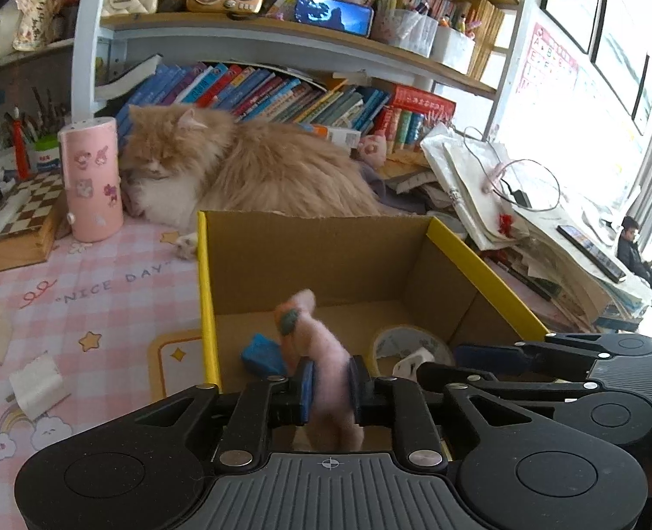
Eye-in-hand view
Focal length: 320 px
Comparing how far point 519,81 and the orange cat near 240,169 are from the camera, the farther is point 519,81.
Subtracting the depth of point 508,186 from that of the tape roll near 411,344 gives -351 millimetres.
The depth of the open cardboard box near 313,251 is 304 millimetres.
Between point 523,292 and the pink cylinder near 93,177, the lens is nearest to the pink cylinder near 93,177.
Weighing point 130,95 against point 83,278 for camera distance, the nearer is point 83,278.
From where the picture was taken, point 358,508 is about 43 millimetres away.
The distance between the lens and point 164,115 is 391 millimetres.
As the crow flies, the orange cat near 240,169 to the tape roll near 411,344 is 307 millimetres.
